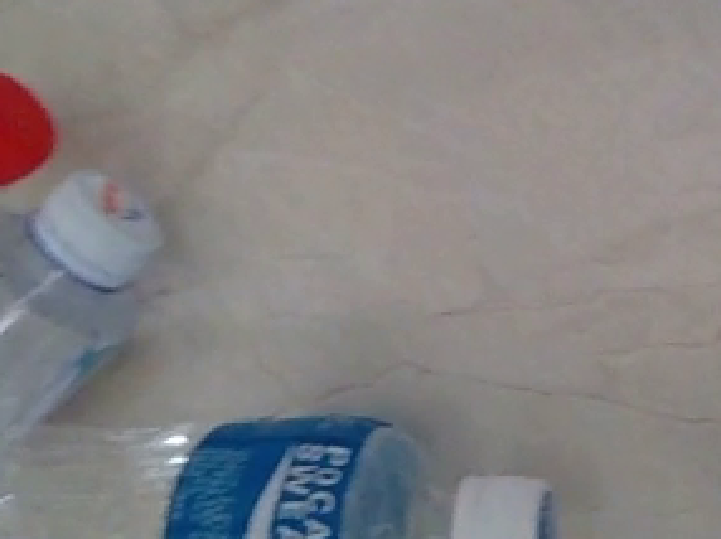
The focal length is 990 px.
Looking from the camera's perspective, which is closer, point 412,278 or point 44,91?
point 412,278

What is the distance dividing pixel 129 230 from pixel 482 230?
0.331 feet

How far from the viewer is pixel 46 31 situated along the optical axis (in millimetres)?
349

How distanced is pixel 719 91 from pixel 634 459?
0.104 meters

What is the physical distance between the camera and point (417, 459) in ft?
0.871

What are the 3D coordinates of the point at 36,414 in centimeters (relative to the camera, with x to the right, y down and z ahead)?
(-9.8, 4.4, 32.6)

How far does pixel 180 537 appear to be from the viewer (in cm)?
24.8

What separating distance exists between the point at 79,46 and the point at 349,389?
0.148 metres

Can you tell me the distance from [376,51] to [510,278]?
8.1 cm

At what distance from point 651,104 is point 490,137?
4.8 cm

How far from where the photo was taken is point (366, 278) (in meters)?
0.299

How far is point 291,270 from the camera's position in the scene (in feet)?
1.016

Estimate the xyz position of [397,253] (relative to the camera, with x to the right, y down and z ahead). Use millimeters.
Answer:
(12, -5, 296)

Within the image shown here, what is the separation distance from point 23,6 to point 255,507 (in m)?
0.204

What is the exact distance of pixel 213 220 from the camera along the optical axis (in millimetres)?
321

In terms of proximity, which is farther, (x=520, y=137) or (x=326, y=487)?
(x=520, y=137)

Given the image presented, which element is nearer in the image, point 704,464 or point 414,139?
point 704,464

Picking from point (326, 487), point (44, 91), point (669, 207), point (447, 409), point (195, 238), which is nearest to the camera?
point (326, 487)

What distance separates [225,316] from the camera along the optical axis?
318mm

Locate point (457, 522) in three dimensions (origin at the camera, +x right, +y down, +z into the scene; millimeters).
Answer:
(24, 61, 239)

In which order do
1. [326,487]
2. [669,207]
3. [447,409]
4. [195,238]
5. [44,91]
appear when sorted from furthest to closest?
[44,91], [195,238], [447,409], [669,207], [326,487]

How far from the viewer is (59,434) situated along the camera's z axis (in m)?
0.338

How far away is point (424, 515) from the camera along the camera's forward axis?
0.244 meters
